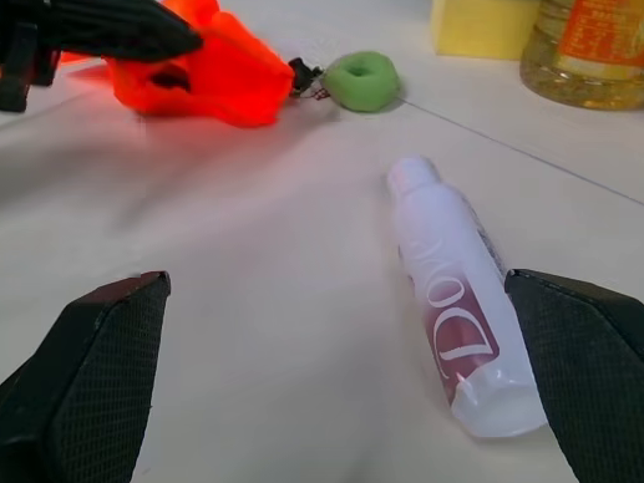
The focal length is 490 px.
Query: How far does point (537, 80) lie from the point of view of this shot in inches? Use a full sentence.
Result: The camera is separated from point (537, 80) by 15.3 inches.
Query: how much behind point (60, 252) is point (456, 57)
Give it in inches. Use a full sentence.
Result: From the camera, point (456, 57) is more distant than point (60, 252) by 8.8 inches.
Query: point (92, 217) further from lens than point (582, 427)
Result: yes
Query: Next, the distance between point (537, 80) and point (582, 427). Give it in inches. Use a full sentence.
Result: Measured point to point, point (537, 80) and point (582, 427) are 14.6 inches apart.
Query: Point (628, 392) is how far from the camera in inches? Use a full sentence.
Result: The depth at point (628, 392) is 2.7 inches.
